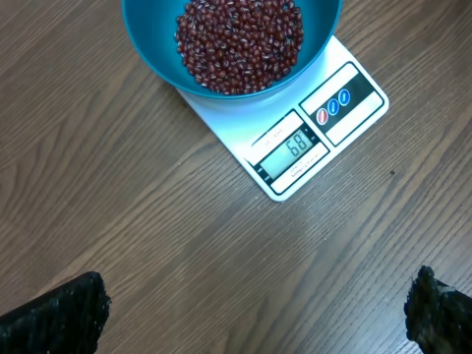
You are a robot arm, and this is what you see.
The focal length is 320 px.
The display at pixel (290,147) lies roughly 22.8 centimeters from the fingertips.
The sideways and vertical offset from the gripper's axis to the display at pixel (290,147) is 2.7 centimeters to the right and 3.9 centimeters down.
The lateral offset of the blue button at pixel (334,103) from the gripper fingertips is 7.1 centimeters to the right.
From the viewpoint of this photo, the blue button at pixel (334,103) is 31.3 centimeters away.
